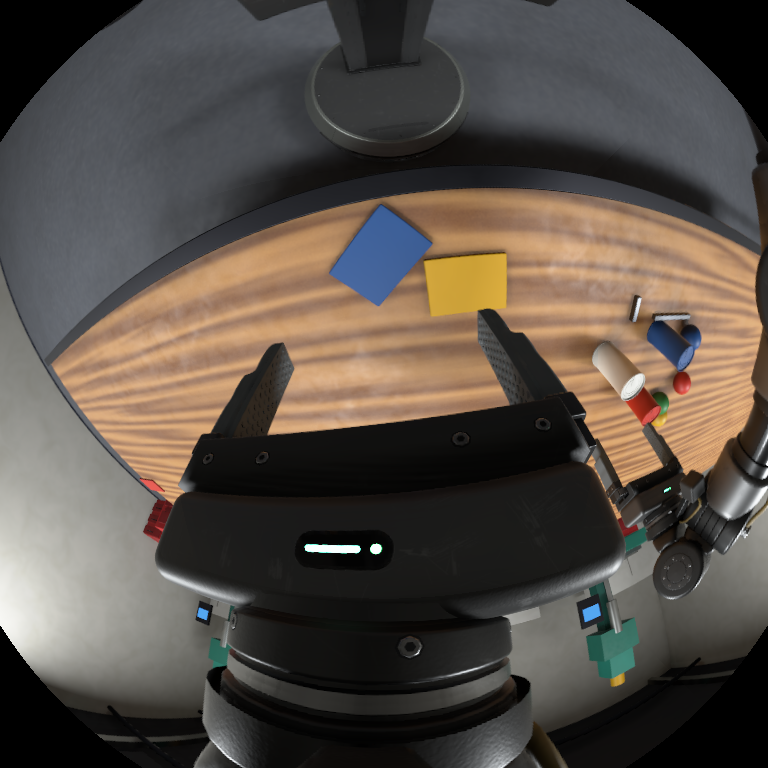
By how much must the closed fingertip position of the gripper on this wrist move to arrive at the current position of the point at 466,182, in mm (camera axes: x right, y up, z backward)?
(95, 201, -89)

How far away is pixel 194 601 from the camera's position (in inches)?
115.11

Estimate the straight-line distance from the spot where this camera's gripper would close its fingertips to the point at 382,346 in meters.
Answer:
0.249

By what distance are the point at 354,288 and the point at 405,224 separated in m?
0.104

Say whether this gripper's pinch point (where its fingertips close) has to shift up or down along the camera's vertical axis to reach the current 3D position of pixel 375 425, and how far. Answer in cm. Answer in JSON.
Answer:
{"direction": "down", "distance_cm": 3.5}

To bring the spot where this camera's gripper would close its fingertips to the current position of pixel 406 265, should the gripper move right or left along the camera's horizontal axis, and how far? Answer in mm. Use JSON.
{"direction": "right", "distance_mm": 30}

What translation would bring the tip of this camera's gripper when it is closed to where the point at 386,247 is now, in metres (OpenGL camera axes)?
(0.005, 0.139, -0.150)

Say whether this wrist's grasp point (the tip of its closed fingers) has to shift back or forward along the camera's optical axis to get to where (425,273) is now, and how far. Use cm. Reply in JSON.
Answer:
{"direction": "forward", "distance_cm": 17.1}

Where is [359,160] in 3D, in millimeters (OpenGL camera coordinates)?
(-97, 883, -825)

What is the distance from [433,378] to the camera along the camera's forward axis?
1.426 feet

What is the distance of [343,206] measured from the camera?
0.274 m

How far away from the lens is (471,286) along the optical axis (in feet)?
1.079

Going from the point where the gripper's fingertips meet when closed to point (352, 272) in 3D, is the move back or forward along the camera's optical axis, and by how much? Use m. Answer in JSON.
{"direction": "forward", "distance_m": 0.170}

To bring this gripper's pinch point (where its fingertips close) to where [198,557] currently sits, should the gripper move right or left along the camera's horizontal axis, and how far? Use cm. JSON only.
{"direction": "left", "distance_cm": 3.9}

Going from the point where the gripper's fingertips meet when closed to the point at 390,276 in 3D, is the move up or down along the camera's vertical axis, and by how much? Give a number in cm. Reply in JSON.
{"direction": "up", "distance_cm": 11.0}

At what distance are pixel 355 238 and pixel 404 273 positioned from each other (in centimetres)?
7.5

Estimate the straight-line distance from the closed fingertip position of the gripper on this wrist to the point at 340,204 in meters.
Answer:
0.214

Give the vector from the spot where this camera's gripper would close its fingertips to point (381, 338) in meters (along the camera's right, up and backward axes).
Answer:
(-0.001, 0.041, -0.239)

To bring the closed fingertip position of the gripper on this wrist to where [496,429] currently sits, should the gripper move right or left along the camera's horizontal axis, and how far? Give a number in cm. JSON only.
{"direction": "right", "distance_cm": 2.9}

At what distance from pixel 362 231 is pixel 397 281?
77 millimetres
